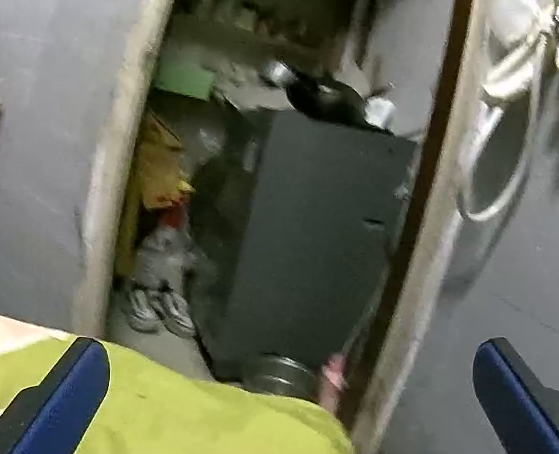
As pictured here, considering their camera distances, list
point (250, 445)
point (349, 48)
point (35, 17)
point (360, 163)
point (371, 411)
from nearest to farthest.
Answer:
1. point (250, 445)
2. point (35, 17)
3. point (371, 411)
4. point (360, 163)
5. point (349, 48)

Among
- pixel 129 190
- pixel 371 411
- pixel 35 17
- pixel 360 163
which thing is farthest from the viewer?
pixel 129 190

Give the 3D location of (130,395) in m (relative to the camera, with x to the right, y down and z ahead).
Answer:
(-0.140, 0.159, 0.368)

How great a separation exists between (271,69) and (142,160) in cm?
79.9

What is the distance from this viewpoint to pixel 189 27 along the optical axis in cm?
182.9

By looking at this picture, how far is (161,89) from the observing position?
1771 mm

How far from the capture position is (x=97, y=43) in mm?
660

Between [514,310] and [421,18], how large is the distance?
3.719 ft

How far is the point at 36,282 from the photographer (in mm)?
722

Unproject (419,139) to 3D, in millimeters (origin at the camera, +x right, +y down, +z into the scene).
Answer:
(446, -280, 1311)

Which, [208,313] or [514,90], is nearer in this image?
[514,90]

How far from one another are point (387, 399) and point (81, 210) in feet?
2.745

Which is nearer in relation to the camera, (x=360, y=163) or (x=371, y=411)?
(x=371, y=411)

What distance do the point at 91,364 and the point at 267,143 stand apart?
107.2cm

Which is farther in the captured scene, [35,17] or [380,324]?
[380,324]

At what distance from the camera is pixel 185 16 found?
1810 mm

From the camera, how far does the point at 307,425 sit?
0.362 metres

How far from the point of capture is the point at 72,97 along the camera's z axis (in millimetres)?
670

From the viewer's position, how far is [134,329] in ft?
4.851

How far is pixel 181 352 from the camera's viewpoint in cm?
142.1

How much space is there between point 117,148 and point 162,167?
0.963 m

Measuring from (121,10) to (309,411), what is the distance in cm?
69.2

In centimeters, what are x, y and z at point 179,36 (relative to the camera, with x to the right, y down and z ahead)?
(-46.6, -87.4, 182.2)
